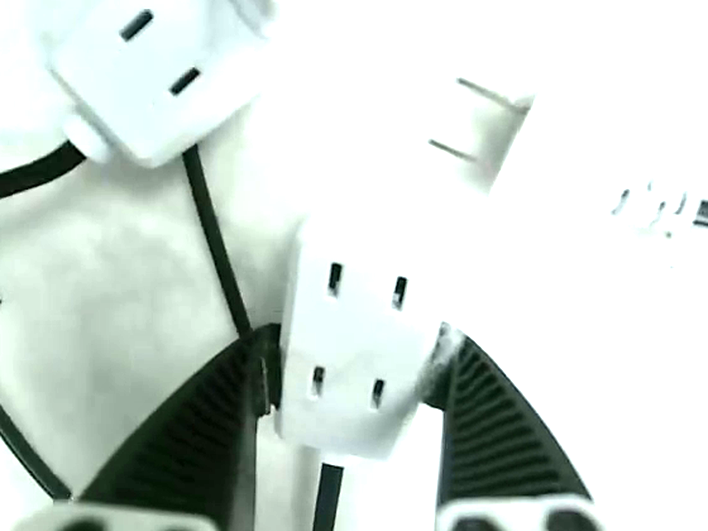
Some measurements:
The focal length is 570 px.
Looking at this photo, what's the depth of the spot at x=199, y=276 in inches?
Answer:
5.5
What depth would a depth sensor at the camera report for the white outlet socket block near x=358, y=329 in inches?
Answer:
4.6
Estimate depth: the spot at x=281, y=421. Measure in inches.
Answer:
4.9
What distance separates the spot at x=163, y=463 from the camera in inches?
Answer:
3.5
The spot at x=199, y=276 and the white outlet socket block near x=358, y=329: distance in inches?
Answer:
1.8
